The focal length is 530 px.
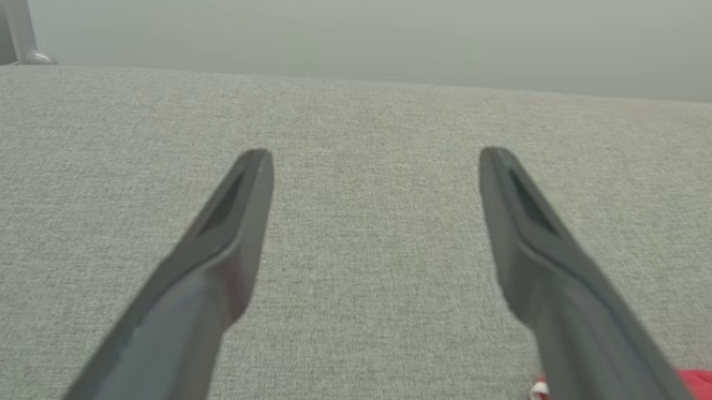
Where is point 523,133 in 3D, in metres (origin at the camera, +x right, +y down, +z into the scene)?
(0.123, -0.050, 0.384)

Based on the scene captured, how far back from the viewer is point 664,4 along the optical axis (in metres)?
0.63

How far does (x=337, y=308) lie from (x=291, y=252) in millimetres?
39

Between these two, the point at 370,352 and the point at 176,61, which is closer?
the point at 370,352

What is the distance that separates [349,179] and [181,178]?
0.316ft

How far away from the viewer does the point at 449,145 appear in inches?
14.00

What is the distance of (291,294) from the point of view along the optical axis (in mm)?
248

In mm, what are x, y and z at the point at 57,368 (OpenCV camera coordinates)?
(-117, 66, 211)

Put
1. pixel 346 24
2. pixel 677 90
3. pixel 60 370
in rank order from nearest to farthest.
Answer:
pixel 60 370 → pixel 346 24 → pixel 677 90

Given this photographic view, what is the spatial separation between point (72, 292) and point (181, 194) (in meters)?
0.07

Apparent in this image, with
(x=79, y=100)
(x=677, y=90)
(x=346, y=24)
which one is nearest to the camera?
(x=79, y=100)

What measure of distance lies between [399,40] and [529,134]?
317 millimetres

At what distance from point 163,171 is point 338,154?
0.10 m

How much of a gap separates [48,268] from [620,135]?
1.274 ft

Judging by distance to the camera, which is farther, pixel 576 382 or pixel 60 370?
pixel 60 370

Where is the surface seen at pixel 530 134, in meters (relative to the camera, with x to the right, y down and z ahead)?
(0.127, -0.049, 0.382)

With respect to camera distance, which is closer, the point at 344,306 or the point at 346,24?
the point at 344,306

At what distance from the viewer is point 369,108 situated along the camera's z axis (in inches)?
15.38

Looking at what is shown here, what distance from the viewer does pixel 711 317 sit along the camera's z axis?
0.868 ft

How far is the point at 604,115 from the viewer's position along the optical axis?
1.420 feet

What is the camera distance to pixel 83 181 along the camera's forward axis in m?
0.29

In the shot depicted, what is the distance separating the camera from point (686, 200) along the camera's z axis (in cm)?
33.6

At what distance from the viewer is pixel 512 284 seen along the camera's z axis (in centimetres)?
8.7
